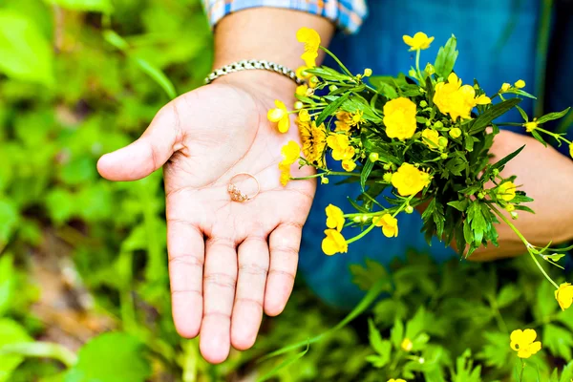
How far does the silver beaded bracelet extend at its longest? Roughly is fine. 6 centimeters
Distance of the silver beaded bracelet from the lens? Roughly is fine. 52 centimeters
